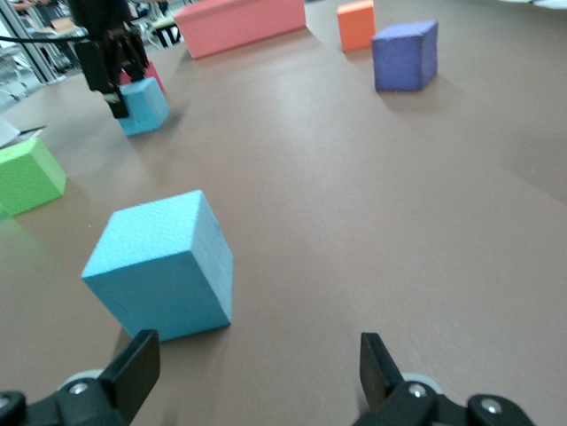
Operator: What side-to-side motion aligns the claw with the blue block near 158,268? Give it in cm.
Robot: left: 5.5
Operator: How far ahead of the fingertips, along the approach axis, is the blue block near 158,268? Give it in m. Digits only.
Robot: 0.016
